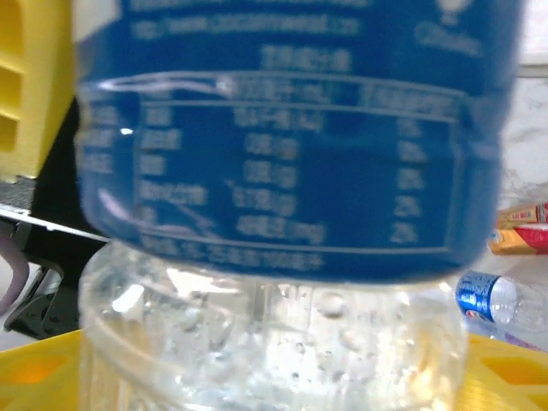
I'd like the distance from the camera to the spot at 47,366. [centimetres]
From where the picture was taken, the spot at 47,366 is about 7.0 centimetres away.
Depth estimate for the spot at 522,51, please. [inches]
The spot at 522,51 has a depth from the camera of 22.1 inches.
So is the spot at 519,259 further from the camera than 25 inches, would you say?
Nope.
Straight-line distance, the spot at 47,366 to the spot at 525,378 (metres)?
Measured point to point, the spot at 47,366 and the spot at 525,378 are 0.100 metres apart.
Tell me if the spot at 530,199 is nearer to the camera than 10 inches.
Nope.
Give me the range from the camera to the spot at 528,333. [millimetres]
The z-distance from the camera to the spot at 528,333 is 380 millimetres.
